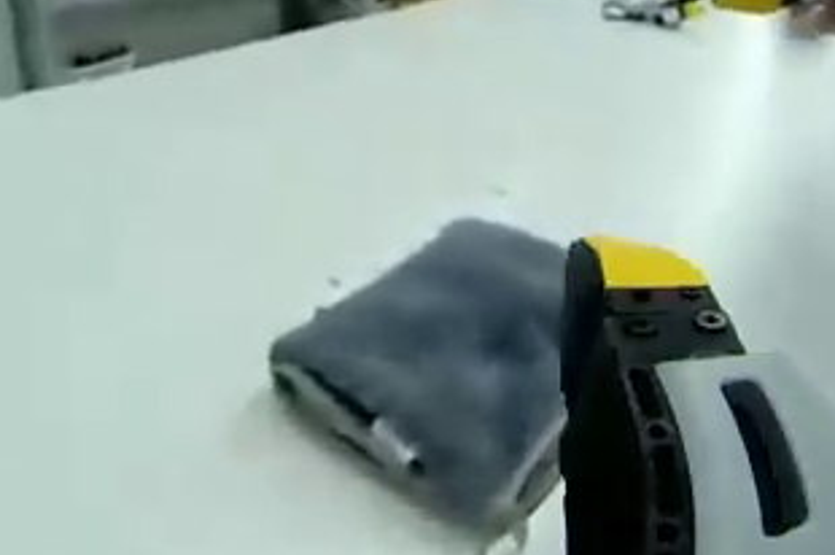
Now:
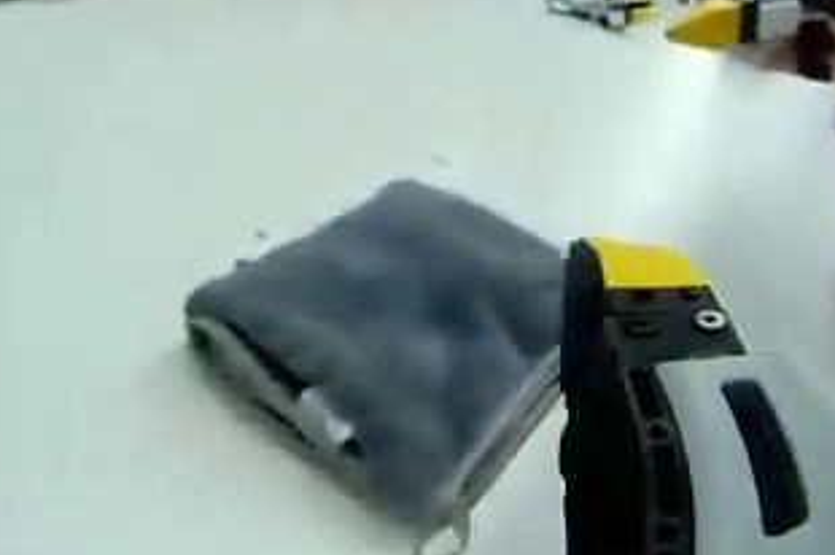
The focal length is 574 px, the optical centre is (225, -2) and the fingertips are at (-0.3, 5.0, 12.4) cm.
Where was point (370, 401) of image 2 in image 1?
[430, 426]
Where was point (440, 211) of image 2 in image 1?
[498, 245]
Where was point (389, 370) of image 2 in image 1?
[447, 397]
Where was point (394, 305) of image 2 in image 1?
[451, 338]
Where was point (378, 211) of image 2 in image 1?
[440, 251]
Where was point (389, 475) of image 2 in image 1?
[447, 488]
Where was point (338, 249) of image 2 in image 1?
[398, 291]
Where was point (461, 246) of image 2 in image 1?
[514, 277]
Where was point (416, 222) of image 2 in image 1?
[476, 258]
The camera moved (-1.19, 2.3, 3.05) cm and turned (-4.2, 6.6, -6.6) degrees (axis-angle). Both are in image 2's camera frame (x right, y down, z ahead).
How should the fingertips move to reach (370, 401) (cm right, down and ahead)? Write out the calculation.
Same point in image 1: (430, 426)
Lens distortion: too large to triangulate
Estimated depth ≈ 18.6 cm
Right of the camera ≈ 5.9 cm
Down from the camera ≈ 16.5 cm
From the fingertips = (right, down, depth) - fingertips = (5.9, 16.5, 18.6) - (-0.3, 5.0, 12.4) = (6.2, 11.5, 6.2) cm
Would the fingertips close on that exact spot? no
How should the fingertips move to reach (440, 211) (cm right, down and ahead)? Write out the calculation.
Same point in image 1: (498, 245)
Lens distortion: too large to triangulate
Estimated depth ≈ 31.5 cm
Right of the camera ≈ 13.1 cm
Down from the camera ≈ 13.0 cm
From the fingertips = (right, down, depth) - fingertips = (13.1, 13.0, 31.5) - (-0.3, 5.0, 12.4) = (13.4, 8.0, 19.1) cm
Would the fingertips close on that exact spot? no
